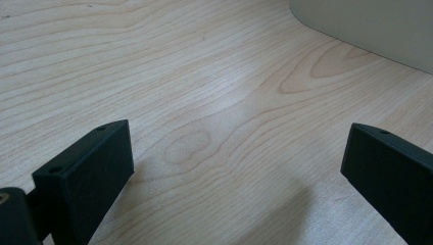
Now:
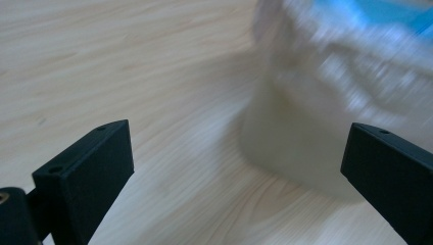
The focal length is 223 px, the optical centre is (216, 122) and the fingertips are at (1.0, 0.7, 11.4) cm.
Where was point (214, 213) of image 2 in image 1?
[265, 63]
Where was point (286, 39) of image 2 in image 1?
out of view
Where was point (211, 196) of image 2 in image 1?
[260, 47]
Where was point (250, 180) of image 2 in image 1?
[308, 39]
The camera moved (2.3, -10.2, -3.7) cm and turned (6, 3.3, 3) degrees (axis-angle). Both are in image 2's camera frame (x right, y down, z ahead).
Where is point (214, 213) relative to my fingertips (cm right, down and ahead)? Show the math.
In image 1: (265, 63)
Lens distortion: small
Without the rotation = (265, 63) rotated by (-6, -3.3, -3) degrees = (248, 86)
Parallax in y = 86 - 213 = -127 px
Pixels from centre = 86 - 122 = -36 px
Depth = (focal length * move down - pixels from centre * move ahead) / parallax = (223 * (-10.2) - (-36) * (-3.7)) / (-127) = (-2274.6 - 133.2) / (-127) = -2407.8 / (-127) = 19.0 cm
Right of the camera = (x - centre x) * depth / focal length = (214 - 216) * 19.0 / 223 = -0.2 cm
Down from the camera = (y - centre y) * depth / focal length = (213 - 122) * 19.0 / 223 = 7.8 cm
Offset = (right, down, depth) - fingertips = (-0.2, 7.8, 19.0) - (1.0, 0.7, 11.4) = (-1.2, 7.1, 7.6) cm
Would the fingertips close on that exact spot? no
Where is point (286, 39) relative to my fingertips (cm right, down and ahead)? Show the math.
In image 1: out of view, so can't triangulate
Estimated depth ≈ 13.9 cm
Right of the camera = (x - centre x) * depth / focal length = (286 - 216) * 13.9 / 223 = 4.4 cm
Down from the camera = (y - centre y) * depth / focal length = (39 - 122) * 13.9 / 223 = -5.2 cm
Offset = (right, down, depth) - fingertips = (4.4, -5.2, 13.9) - (1.0, 0.7, 11.4) = (3.4, -5.9, 2.5) cm
Would the fingertips close on that exact spot? no
